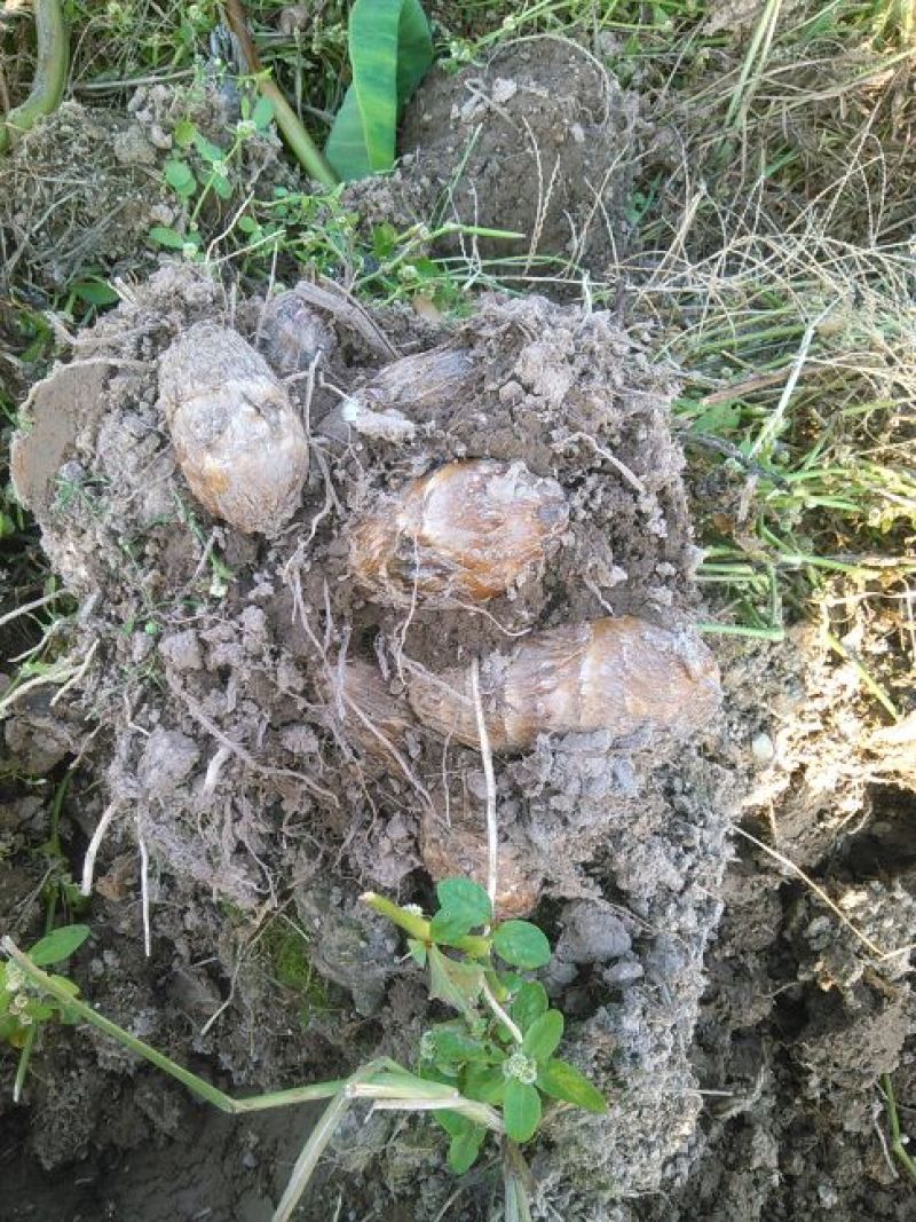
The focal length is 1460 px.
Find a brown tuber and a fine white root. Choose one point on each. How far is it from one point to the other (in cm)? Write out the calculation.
Brown tuber: pixel (577, 687), depth ≈ 51.5 cm
Fine white root: pixel (490, 787), depth ≈ 51.7 cm
Difference in the image plane ≈ 4.7 cm
Depth difference = 51.7 − 51.5 = 0.2 cm
Straight-line distance = √(difference in the image plane² + depth difference²) = √(4.7² + 0.2²) = 4.7 cm
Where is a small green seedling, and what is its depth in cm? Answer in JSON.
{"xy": [488, 1016], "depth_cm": 52.6}
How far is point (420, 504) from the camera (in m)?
0.51
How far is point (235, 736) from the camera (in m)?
0.54
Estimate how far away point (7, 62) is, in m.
0.68
